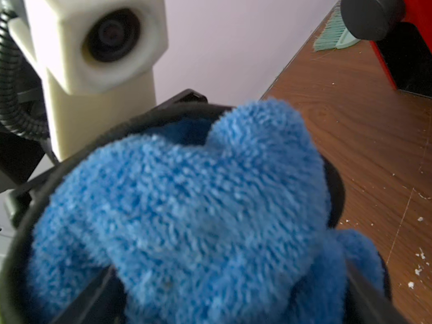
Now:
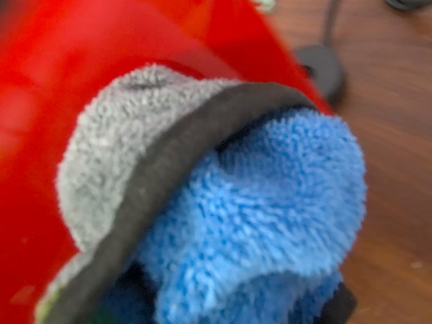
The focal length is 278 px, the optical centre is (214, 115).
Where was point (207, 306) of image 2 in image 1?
moved
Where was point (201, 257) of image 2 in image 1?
moved
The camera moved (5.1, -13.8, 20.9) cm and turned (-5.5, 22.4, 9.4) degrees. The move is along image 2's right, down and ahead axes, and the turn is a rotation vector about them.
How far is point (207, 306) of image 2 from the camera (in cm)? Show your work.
Same point in image 1: it moved, so can't triangulate
Depth ≈ 5.1 cm
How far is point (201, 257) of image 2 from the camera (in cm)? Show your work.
Same point in image 1: it moved, so can't triangulate
Depth ≈ 5.3 cm
